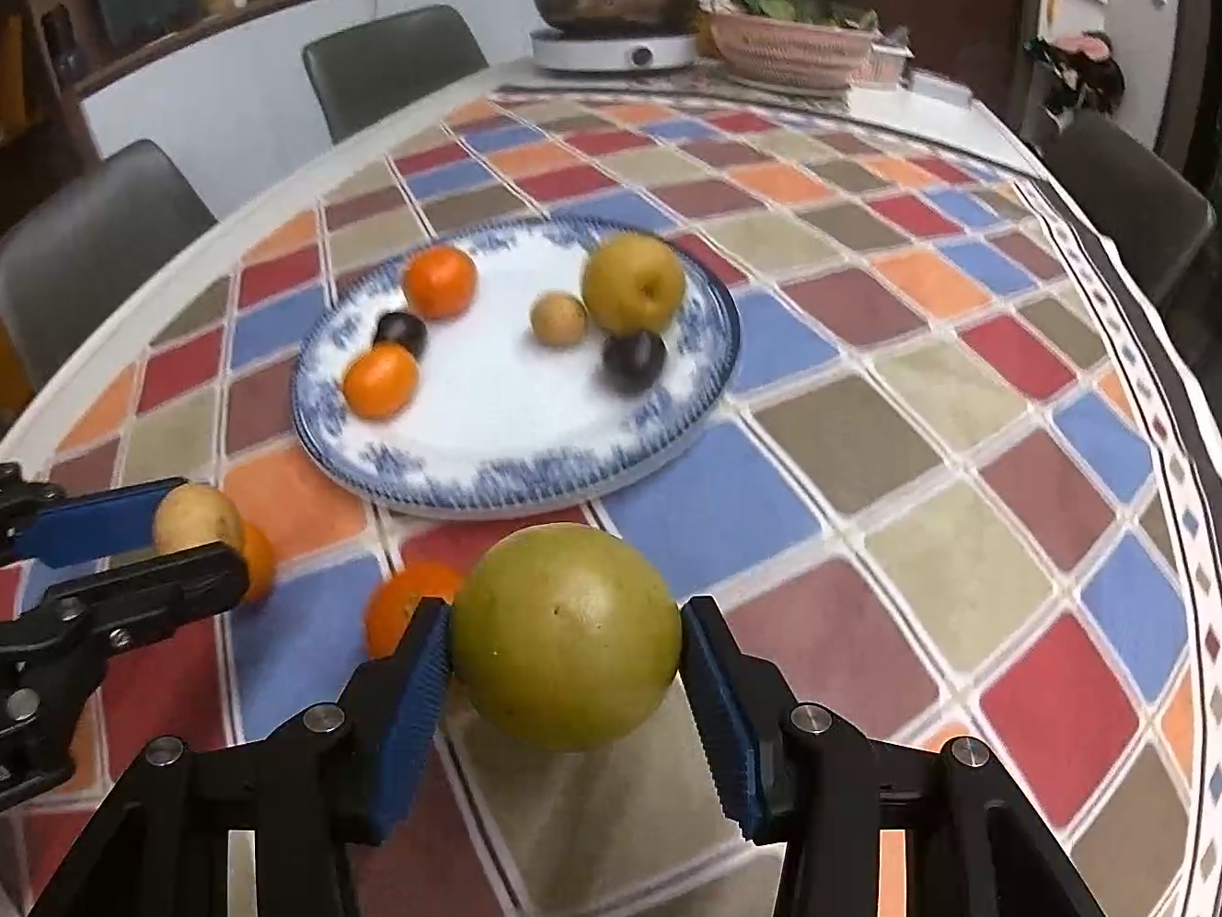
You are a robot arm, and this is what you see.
<question>What depth does the camera see the large green-yellow fruit at?</question>
<answer>The depth is 0.099 m.</answer>
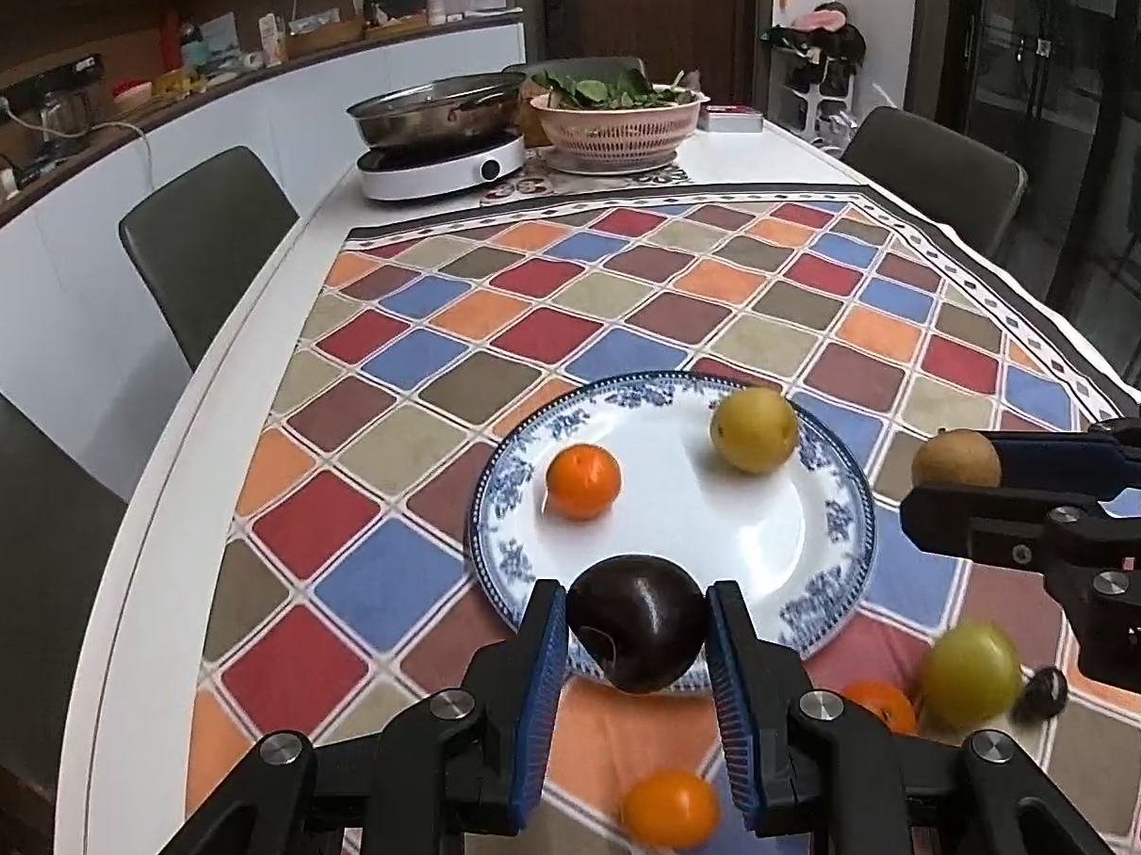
<question>What depth does the camera see the blue-and-white plate at?</question>
<answer>The depth is 0.294 m.</answer>
